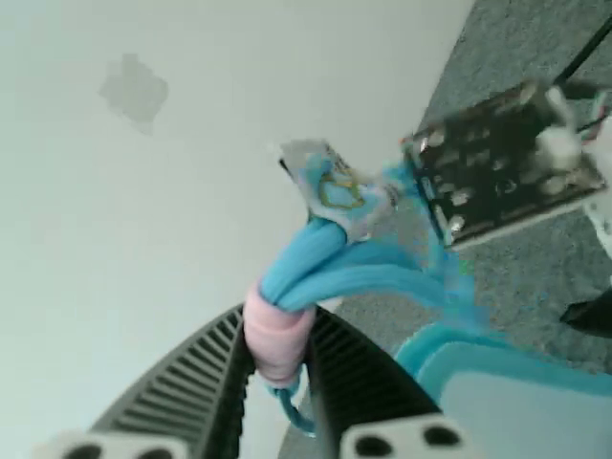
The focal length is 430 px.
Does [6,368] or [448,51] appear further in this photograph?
[448,51]

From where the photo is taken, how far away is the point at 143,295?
1.638 ft

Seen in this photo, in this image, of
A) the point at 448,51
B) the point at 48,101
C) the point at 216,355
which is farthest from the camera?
the point at 448,51

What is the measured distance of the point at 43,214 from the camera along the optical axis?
446 mm

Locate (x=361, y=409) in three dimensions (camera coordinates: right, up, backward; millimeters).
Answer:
(11, -35, -86)

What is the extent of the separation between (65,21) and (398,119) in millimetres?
423

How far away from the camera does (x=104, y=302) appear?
48.2 cm

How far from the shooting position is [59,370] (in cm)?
46.8

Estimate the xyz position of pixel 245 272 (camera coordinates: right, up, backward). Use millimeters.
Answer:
(-76, -49, -552)

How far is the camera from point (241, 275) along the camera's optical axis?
0.55 m

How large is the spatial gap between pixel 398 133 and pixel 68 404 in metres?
0.54

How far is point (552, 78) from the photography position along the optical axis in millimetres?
465

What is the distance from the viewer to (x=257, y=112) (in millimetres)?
531

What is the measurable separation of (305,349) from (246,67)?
0.47m

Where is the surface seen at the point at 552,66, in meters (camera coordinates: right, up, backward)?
(0.269, 0.182, -0.471)

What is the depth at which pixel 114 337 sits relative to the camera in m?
0.49

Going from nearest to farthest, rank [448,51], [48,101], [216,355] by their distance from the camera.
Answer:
[216,355] < [48,101] < [448,51]

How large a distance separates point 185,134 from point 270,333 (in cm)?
43.6

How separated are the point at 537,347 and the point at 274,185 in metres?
0.34

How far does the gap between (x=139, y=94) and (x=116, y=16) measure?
0.257 ft

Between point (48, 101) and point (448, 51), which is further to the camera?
point (448, 51)

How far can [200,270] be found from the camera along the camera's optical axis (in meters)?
0.53
